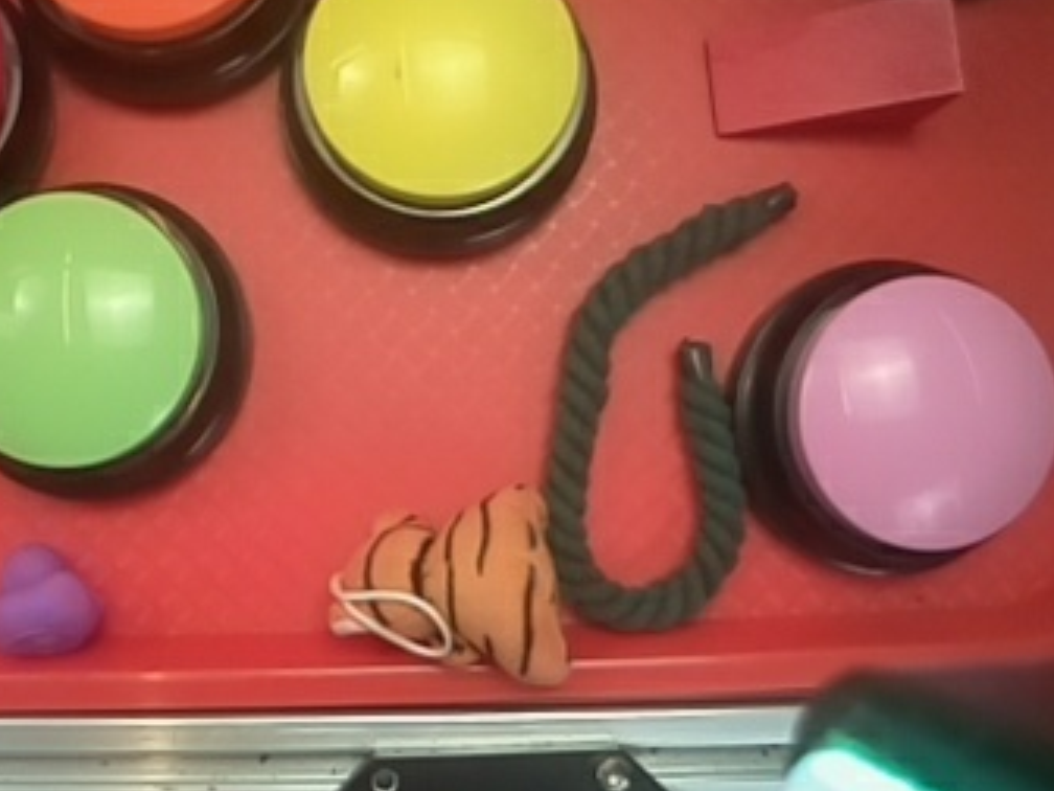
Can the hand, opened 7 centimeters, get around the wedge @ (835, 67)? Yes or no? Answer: yes
